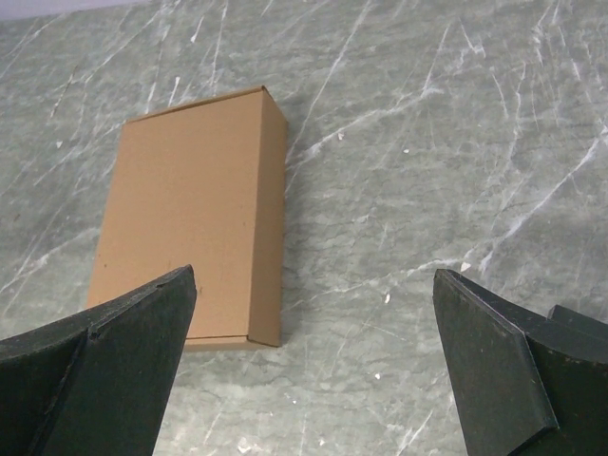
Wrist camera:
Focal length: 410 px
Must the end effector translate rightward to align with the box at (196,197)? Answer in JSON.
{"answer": false}
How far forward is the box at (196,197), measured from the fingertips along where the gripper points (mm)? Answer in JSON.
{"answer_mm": 202}
